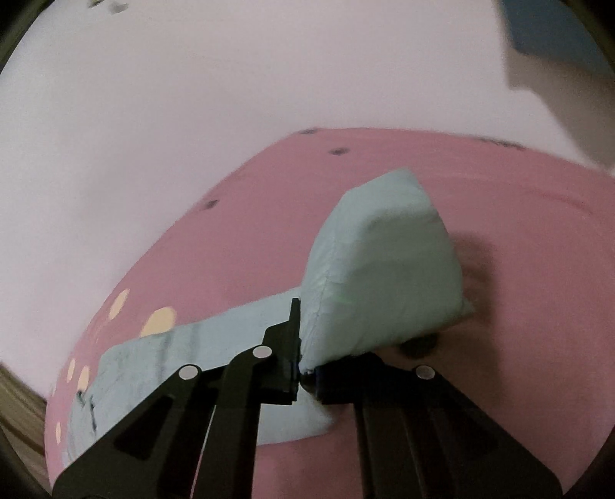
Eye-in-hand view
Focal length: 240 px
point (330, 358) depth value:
76 millimeters.
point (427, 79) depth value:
308 millimeters.
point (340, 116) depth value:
547 millimeters.
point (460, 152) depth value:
280 millimeters.
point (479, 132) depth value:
304 millimeters.
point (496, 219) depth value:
180 millimeters.
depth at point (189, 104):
509 millimeters.
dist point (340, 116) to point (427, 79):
277 millimeters.
